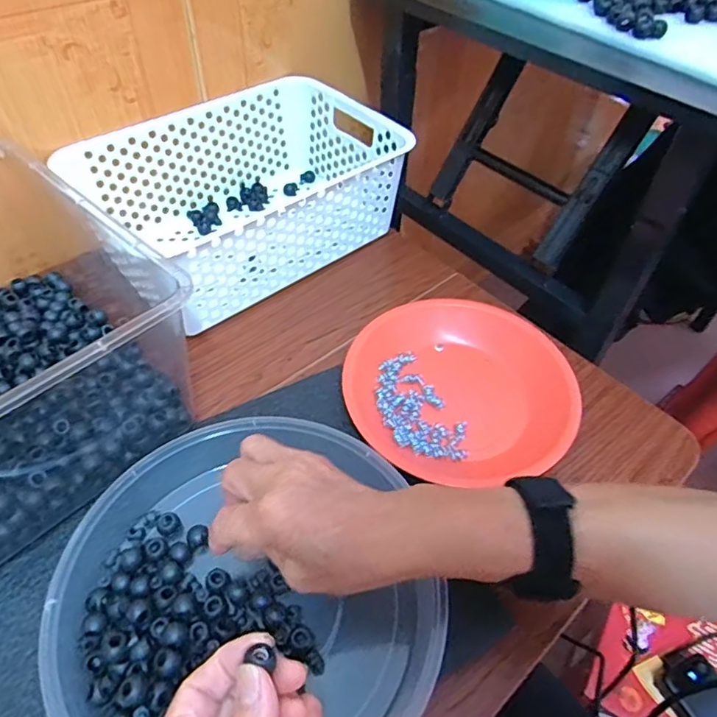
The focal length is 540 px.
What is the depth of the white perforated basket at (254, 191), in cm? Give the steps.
Endpoints: (48, 165), (414, 136)
True span: about 38.6 cm
Span in the image = sqrt((414 - 48)^2 + (165 - 136)^2) = 367 px
Depth = focal length * true span / span in the image = 540 * 38.6 / 367 = 56.8 cm
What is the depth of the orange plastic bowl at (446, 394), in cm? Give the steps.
Endpoints: (342, 392), (581, 394)
True span: about 20.8 cm
Span in the image = sqrt((581 - 342)^2 + (394 - 392)^2) = 239 px
Depth = focal length * true span / span in the image = 540 * 20.8 / 239 = 47.0 cm
